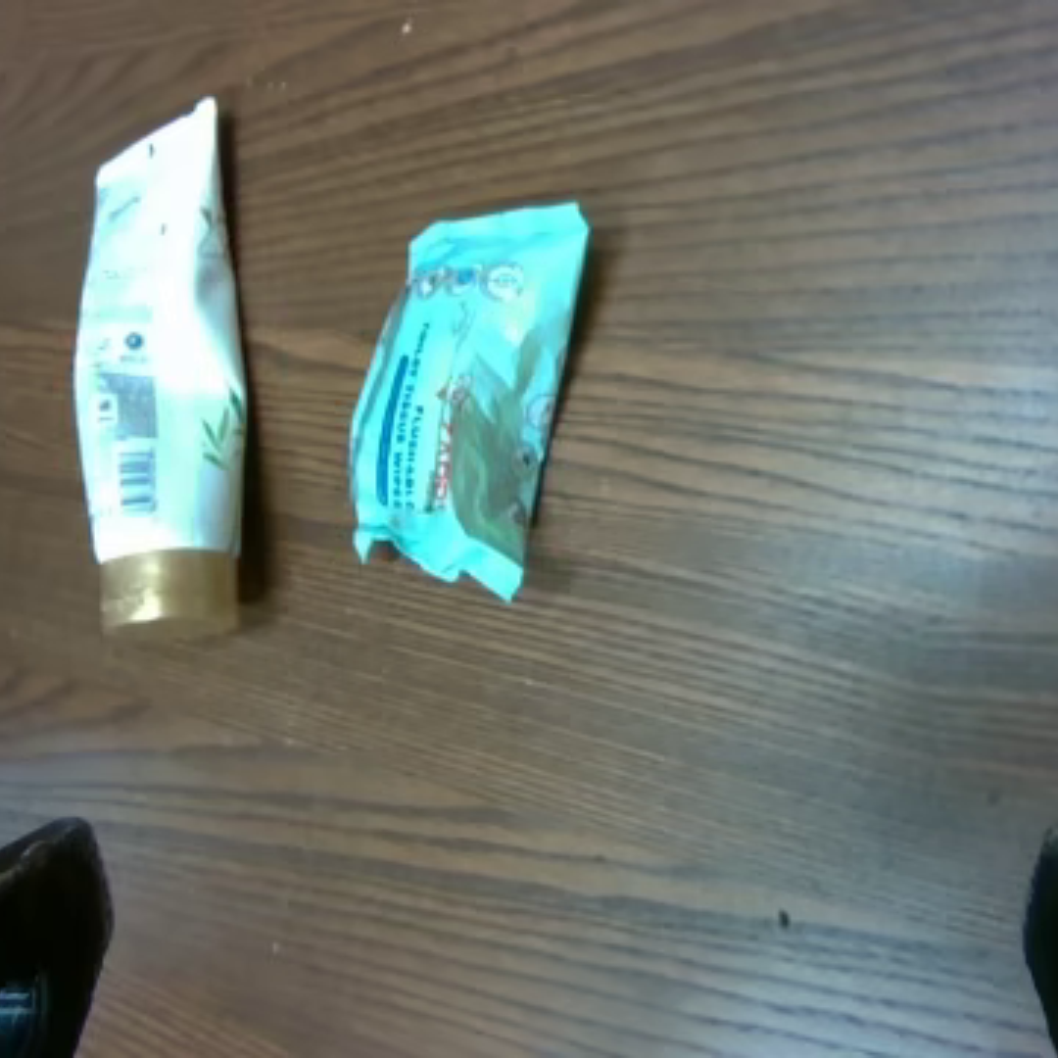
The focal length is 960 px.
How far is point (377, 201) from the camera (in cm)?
36.1
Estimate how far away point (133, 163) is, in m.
0.407
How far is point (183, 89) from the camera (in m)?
0.407
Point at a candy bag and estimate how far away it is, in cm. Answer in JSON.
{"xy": [448, 436], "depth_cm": 29.1}
